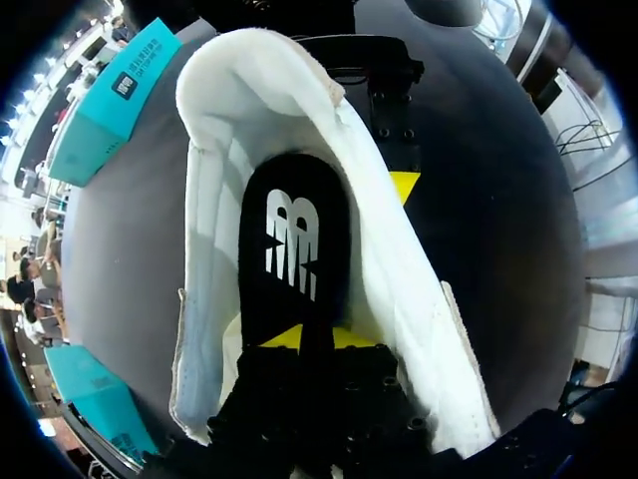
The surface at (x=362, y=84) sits 15.7 cm from the camera.
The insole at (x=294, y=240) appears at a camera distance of 10.8 cm.
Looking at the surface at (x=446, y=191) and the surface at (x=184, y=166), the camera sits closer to the surface at (x=446, y=191).
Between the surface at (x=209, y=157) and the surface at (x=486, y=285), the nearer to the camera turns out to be the surface at (x=209, y=157).
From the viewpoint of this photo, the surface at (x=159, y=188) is 18.5 cm away.
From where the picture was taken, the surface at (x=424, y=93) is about 14.5 cm away.
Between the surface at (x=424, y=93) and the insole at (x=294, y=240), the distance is 18.8 cm.
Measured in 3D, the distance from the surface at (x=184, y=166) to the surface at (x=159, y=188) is 4.3 cm.
